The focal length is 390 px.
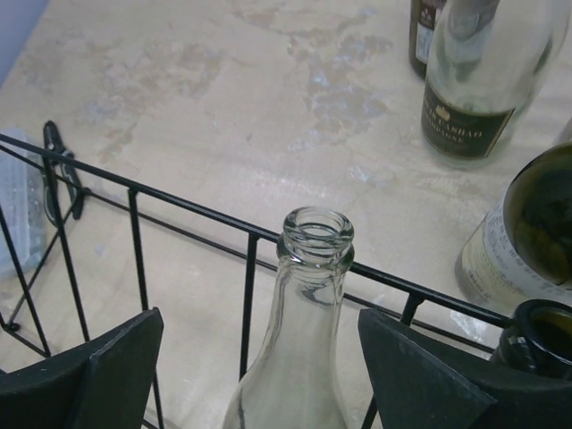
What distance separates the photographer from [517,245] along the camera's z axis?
0.633 ft

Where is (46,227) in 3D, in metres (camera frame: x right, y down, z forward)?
(-0.322, 0.017, 0.503)

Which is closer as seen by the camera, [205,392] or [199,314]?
[205,392]

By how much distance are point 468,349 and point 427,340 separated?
28.0cm

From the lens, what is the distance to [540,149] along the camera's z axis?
0.377m

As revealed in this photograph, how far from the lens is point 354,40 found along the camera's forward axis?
0.468 m

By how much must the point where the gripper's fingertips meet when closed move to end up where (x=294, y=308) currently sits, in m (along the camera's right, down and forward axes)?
(0.013, 0.002, 0.018)

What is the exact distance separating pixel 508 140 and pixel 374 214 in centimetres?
13.4

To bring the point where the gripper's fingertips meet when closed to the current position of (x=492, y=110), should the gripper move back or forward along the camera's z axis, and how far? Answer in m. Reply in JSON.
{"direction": "forward", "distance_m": 0.142}

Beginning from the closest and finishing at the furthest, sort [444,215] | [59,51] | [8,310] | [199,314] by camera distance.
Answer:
[444,215] → [199,314] → [8,310] → [59,51]

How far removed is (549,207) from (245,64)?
0.412 m

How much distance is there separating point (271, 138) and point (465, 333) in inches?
11.19

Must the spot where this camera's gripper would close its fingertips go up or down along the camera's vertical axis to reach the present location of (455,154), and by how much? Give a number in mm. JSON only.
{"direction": "up", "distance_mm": 92}

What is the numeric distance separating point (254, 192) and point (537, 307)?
1.075ft

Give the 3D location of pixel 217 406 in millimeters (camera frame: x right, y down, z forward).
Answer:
(-68, 191, 380)

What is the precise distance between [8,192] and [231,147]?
316mm

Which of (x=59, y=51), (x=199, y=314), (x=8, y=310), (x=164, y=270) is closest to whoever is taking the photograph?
(x=199, y=314)

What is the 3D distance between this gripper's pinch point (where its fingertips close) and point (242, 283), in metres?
0.271

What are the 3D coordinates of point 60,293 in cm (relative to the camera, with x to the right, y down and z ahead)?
(-28.3, 9.9, 46.8)

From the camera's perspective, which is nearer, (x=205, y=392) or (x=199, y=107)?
(x=205, y=392)

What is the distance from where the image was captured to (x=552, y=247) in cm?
17.7

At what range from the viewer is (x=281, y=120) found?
0.460 meters

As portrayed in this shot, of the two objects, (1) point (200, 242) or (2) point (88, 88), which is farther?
(2) point (88, 88)

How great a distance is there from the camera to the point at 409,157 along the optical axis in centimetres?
40.7

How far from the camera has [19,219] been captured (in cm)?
48.1

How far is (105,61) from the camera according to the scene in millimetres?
573

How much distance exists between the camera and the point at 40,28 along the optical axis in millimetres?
642
